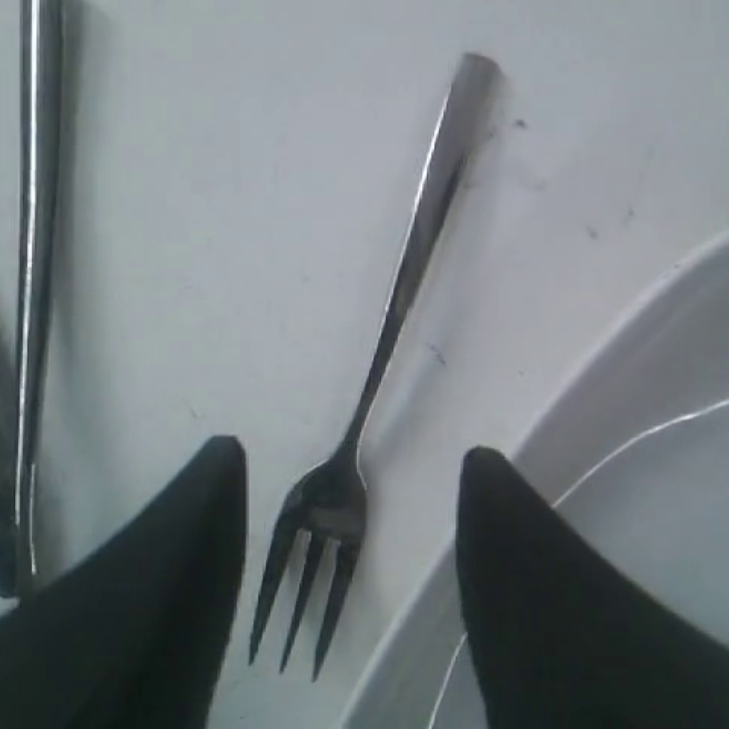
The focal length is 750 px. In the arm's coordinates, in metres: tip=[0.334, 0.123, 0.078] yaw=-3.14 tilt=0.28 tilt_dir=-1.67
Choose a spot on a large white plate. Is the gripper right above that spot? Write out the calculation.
Large white plate: pixel (696, 503)
Spot straight below the gripper: (345, 441)
Error right in the picture ≈ 0.094 m
Error up in the picture ≈ -0.016 m
Picture right, in the arm's axes = (cos(yaw), sin(yaw)) = (cos(-3.14), sin(-3.14)) = (-1.000, -0.002)
Picture up, in the arm's axes = (-sin(yaw), cos(yaw)) = (0.002, -1.000)
Move = error right × picture right + error up × picture up = 0.094 × (-1.000, -0.002) + (-0.016) × (0.002, -1.000) = (-0.094, 0.016) m
Target = tip + move = (0.334, 0.123) + (-0.094, 0.016) = (0.240, 0.139) m
Distance to move = √((-0.094)² + 0.016²) = 0.095 m
Lined up (within 0.02 m)? 0.095 ≥ 0.02, so no
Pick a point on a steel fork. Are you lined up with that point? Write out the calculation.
Steel fork: pixel (385, 366)
Spot straight below the gripper: (345, 441)
Error right in the picture ≈ 0.010 m
Error up in the picture ≈ 0.019 m
Picture right, in the arm's axes = (cos(yaw), sin(yaw)) = (cos(-3.14), sin(-3.14)) = (-1.000, -0.002)
Picture up, in the arm's axes = (-sin(yaw), cos(yaw)) = (0.002, -1.000)
Move = error right × picture right + error up × picture up = 0.010 × (-1.000, -0.002) + 0.019 × (0.002, -1.000) = (-0.010, -0.019) m
Target = tip + move = (0.334, 0.123) + (-0.010, -0.019) = (0.324, 0.104) m
Distance to move = √((-0.010)² + (-0.019)²) = 0.021 m
Lined up (within 0.02 m)? 0.021 ≥ 0.02, so no
